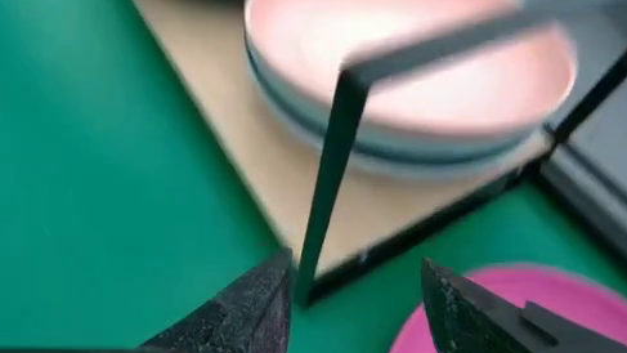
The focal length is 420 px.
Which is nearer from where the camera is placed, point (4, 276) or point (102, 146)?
point (4, 276)

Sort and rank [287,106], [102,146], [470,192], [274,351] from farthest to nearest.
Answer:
[102,146], [470,192], [287,106], [274,351]

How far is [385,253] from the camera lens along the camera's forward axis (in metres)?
0.263

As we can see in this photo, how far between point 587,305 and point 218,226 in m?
0.224

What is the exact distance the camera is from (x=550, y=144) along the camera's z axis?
0.284 m

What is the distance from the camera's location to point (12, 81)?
1.038 feet

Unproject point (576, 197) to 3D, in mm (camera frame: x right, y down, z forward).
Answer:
(184, 15, 291)

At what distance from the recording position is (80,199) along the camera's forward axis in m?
0.267

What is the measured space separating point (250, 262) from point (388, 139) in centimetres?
11.7

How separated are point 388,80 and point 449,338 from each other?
58 mm

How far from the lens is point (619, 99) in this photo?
1.707 m

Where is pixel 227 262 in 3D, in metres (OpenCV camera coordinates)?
(-0.053, 0.053, 0.254)

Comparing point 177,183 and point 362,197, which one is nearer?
point 362,197

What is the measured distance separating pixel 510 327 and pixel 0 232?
0.948 ft

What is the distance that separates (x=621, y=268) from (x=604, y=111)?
1.700 metres

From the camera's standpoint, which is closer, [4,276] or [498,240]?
[4,276]

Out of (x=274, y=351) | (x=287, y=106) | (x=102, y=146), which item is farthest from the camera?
(x=102, y=146)

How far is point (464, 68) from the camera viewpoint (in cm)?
25.0

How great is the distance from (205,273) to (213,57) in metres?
0.148

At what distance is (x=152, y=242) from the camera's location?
0.256 meters

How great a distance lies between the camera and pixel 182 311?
23.4cm

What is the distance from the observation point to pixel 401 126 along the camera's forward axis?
0.623 feet

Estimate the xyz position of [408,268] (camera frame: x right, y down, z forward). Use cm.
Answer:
(6.1, 5.9, 26.3)
